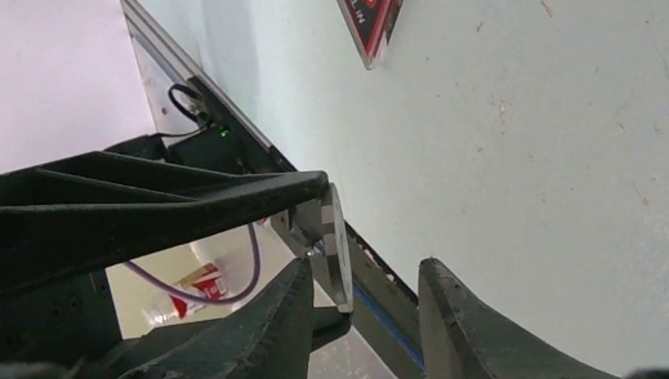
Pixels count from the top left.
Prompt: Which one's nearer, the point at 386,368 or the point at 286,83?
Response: point at 286,83

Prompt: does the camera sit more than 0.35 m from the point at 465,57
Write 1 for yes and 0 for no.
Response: 0

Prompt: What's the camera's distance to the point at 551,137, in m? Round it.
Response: 0.24

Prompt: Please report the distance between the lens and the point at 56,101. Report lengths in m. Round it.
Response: 0.78

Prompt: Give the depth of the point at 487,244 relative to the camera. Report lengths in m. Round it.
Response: 0.31

